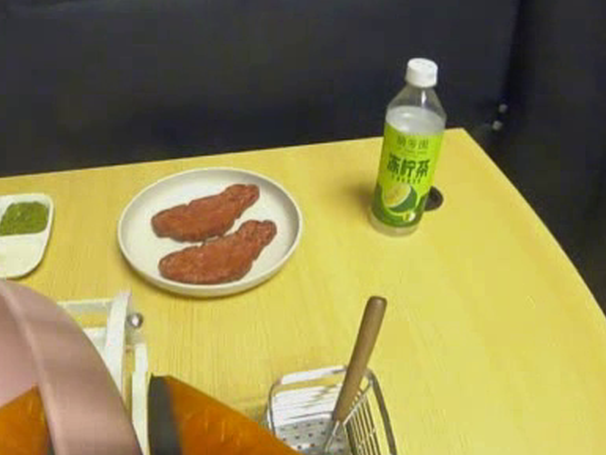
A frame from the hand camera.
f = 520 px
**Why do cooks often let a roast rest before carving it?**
So it keeps more of its juices.

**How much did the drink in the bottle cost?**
Can't tell from the photo.

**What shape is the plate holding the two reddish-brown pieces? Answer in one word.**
Round

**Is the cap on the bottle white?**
Yes, the bottle has a white cap.

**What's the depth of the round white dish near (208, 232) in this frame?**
21.1 inches from the camera.

